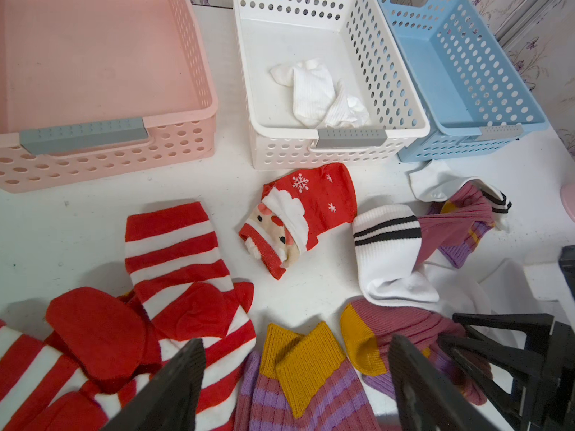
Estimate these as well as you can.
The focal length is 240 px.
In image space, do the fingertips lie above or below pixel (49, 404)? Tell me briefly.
The fingertips appear above pixel (49, 404) in the 2D image.
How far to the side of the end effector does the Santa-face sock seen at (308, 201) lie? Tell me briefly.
Just about 1.2 cm right.
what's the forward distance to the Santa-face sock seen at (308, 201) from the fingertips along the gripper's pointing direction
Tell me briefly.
20.4 cm ahead.
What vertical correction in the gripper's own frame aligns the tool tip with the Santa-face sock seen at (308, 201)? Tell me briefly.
Go 3.3 cm down.
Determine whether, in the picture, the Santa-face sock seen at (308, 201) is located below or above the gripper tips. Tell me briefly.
The Santa-face sock seen at (308, 201) appears above the gripper tips in the picture.
